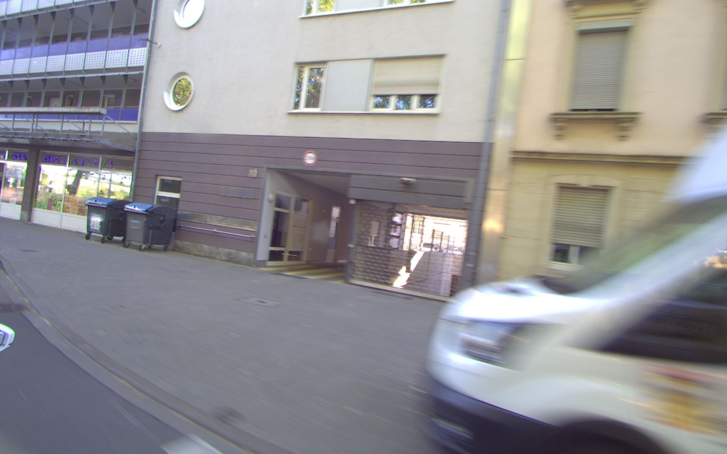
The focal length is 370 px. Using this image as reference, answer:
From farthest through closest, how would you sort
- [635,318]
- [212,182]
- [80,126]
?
[80,126] → [212,182] → [635,318]

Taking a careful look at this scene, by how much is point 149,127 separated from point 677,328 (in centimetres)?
1520

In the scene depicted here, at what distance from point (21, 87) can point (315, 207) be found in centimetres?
1695

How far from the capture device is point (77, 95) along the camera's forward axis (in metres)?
17.8

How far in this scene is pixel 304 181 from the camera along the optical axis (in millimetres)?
13216

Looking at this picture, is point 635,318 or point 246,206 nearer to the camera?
point 635,318

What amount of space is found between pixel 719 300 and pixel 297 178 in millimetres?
11922

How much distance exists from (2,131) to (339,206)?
1539cm

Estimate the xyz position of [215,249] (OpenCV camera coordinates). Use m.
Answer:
(-4.76, 0.38, 11.88)

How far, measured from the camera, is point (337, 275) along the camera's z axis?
12194mm

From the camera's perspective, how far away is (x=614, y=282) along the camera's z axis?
2067 millimetres

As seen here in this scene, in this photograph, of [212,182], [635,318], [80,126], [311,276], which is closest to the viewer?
[635,318]

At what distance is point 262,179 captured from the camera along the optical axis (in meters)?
11.3

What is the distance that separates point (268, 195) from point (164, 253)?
397cm

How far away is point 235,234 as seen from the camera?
11586mm

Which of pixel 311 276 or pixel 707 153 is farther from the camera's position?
pixel 311 276

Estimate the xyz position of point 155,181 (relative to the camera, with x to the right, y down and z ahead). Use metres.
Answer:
(-7.32, -1.87, 13.03)

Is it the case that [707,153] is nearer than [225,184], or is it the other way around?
[707,153]

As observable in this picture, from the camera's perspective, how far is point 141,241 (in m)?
11.6

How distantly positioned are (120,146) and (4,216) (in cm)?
866

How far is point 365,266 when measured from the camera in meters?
10.2

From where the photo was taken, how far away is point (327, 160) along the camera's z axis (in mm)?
10453

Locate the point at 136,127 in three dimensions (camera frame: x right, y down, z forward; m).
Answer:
(-8.23, -3.81, 13.45)
